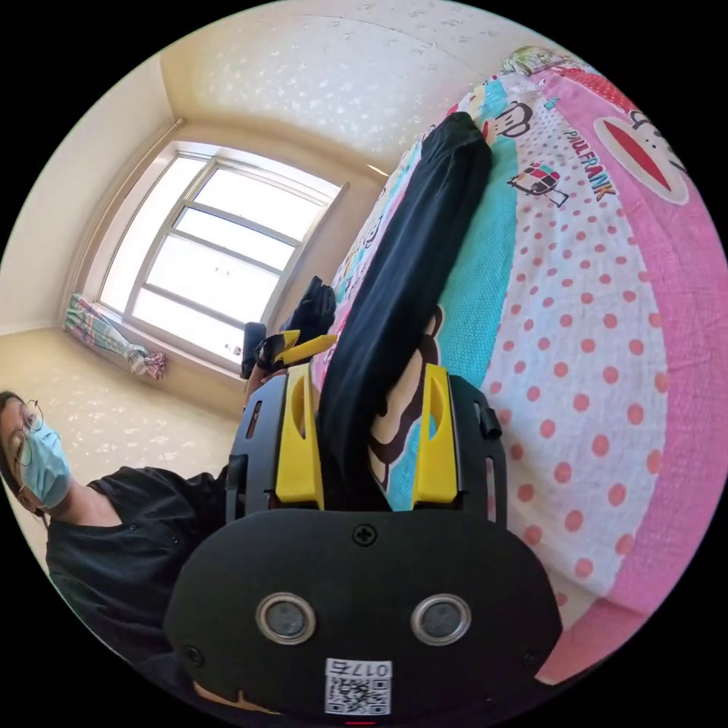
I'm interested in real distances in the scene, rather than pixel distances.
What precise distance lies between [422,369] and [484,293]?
0.261 feet

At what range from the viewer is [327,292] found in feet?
2.567

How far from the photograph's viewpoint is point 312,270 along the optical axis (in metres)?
1.316

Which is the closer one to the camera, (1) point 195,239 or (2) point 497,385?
(2) point 497,385

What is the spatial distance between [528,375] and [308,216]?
1.907 m

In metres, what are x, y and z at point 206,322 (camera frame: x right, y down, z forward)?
(-1.192, -0.369, 1.315)

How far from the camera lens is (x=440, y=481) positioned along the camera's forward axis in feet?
0.204

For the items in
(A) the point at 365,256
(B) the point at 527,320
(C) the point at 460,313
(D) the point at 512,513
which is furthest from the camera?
(A) the point at 365,256

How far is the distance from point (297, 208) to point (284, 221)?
0.532 feet

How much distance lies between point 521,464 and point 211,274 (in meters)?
1.870

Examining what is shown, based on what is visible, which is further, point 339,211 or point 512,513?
point 339,211

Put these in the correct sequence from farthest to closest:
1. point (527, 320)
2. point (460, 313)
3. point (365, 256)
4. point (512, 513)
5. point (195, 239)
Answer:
point (195, 239), point (365, 256), point (460, 313), point (527, 320), point (512, 513)

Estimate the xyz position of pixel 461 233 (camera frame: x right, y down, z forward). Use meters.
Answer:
(0.102, -0.146, 0.184)

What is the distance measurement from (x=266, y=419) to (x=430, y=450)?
0.066 meters

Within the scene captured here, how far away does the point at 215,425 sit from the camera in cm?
113.7

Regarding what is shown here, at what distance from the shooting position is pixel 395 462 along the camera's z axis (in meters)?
0.161

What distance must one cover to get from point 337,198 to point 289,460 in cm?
175.6

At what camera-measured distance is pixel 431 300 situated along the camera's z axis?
192 millimetres

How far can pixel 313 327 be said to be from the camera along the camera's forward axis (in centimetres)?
67.5

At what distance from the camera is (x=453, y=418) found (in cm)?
8.2

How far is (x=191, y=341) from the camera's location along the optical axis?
1.269m

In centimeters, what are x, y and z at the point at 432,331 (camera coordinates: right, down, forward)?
(6.0, -3.7, 18.3)
